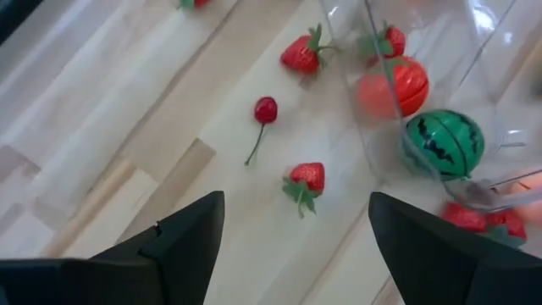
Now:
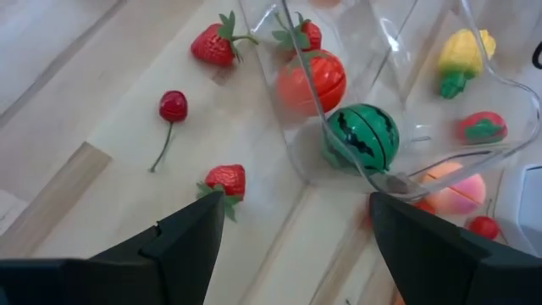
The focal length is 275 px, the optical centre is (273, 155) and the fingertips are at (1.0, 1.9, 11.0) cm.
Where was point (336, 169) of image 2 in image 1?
[413, 171]
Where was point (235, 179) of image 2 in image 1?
[316, 176]
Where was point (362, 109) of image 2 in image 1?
[445, 116]
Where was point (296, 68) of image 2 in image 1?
[378, 75]
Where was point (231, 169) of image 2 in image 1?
[313, 167]
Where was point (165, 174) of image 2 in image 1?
[257, 167]
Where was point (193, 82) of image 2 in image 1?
[282, 88]
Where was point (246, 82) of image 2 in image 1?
[328, 87]
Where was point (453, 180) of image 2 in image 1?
out of view
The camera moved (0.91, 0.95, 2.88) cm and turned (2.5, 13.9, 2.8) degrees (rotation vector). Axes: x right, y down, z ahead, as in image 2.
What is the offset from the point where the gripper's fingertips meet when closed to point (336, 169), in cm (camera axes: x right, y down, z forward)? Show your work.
Same point in image 1: (413, 171)
Lens distortion: small
Corrected for the turn = (413, 171) rotated by (-2.5, -13.9, -2.8) degrees = (338, 176)
Parallax in y = 176 − 169 = 7 px, too small to triangulate
Depth ≈ 22.6 cm
Right of the camera = (x − centre x) × depth / focal length = (336 − 273) × 22.6 / 275 = 5.2 cm
Down from the camera = (y − centre y) × depth / focal length = (169 − 155) × 22.6 / 275 = 1.2 cm
Offset = (right, down, depth) − fingertips = (5.2, 1.2, 22.6) − (1.0, 1.9, 11.0) = (4.2, -0.7, 11.6) cm
Between the fingers? no
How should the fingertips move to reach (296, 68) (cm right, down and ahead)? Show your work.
Same point in image 1: (378, 75)
Lens distortion: small
Corrected for the turn = (378, 75) rotated by (-2.5, -13.9, -2.8) degrees = (303, 89)
Parallax in y = 89 − 68 = 21 px
Pixels from centre = 89 − 155 = -66 px
Depth = (focal length × move down − pixels from centre × move ahead) / parallax = (275 × 0.95 − (-66) × 2.88) / 21 = (261.25 − (-190.08)) / 21 = 451.33 / 21 = 21.5 cm
Right of the camera = (x − centre x) × depth / focal length = (296 − 273) × 21.5 / 275 = 1.8 cm
Down from the camera = (y − centre y) × depth / focal length = (68 − 155) × 21.5 / 275 = -6.8 cm
Offset = (right, down, depth) − fingertips = (1.8, -6.8, 21.5) − (1.0, 1.9, 11.0) = (0.8, -8.7, 10.5) cm
Between the fingers? no
